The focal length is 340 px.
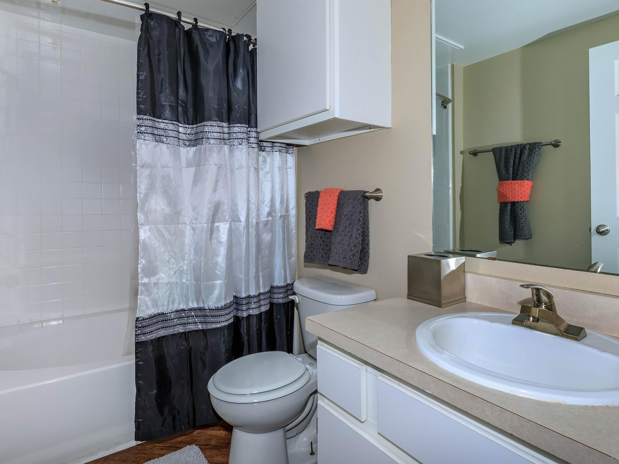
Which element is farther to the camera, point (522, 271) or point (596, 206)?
point (522, 271)

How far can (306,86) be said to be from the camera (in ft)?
4.62

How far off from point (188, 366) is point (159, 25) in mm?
1639

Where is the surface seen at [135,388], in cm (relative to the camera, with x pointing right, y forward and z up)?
(-83, 161, -74)

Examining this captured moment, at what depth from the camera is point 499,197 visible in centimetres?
115

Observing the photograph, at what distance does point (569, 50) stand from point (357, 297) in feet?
3.58

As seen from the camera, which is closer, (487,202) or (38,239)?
(487,202)

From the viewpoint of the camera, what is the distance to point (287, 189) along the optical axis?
6.50 feet

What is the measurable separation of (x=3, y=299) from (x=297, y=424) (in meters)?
1.81

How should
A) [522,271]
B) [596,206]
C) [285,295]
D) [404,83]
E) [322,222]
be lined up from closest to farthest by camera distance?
[596,206] < [522,271] < [404,83] < [322,222] < [285,295]

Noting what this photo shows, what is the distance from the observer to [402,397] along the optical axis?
2.48ft

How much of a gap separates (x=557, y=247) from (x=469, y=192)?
333 mm

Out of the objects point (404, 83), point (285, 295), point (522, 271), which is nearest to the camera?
point (522, 271)

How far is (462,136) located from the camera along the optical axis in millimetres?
1241

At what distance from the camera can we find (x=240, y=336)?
1891 millimetres

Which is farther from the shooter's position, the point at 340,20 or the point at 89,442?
the point at 89,442

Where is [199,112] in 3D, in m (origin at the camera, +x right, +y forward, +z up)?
(-0.55, 1.69, 0.60)

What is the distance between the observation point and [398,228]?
58.1 inches

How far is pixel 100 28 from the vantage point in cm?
209

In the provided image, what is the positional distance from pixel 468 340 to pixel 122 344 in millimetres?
2056

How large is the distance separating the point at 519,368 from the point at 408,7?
136 cm

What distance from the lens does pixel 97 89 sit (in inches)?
85.3

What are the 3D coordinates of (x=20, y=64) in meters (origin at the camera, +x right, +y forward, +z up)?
(-1.68, 1.95, 0.97)
